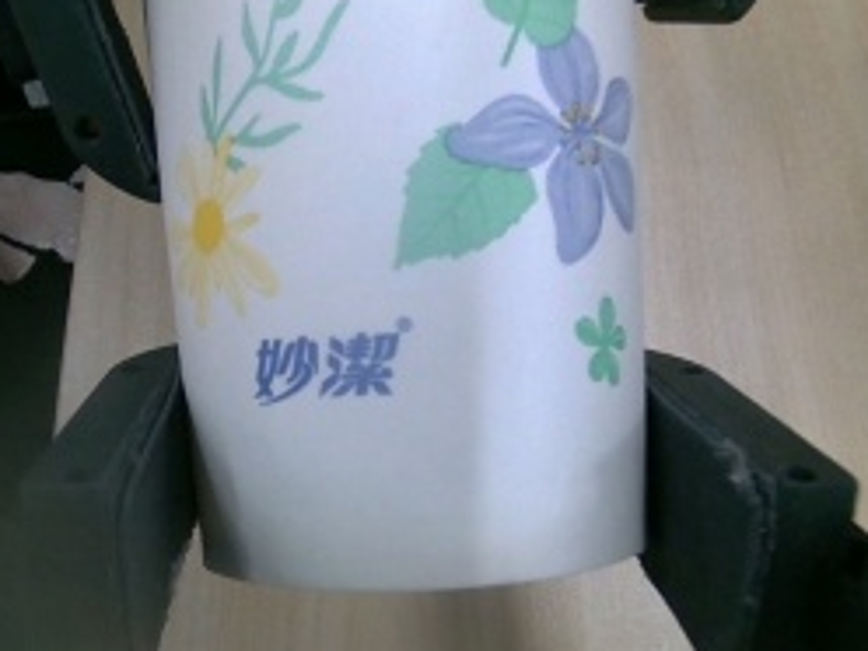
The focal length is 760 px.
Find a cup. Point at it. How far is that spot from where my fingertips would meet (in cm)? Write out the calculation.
Where the fingertips would meet: at (397, 410), depth ≈ 11.2 cm
Cup: at (397, 85), depth ≈ 6.2 cm
Ahead = object depth − fingertip depth = 6.2 − 11.2 = -5.0 cm
Right of the fingertips ≈ -0.4 cm
Down from the fingertips ≈ -3.0 cm
Straight-line distance = √(ahead² + right² + down²) = √((-5.0)² + (-0.4)² + (-3.0)²) = 5.8 cm
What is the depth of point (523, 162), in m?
0.06
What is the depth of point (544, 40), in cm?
6.4
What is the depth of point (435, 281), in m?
0.06
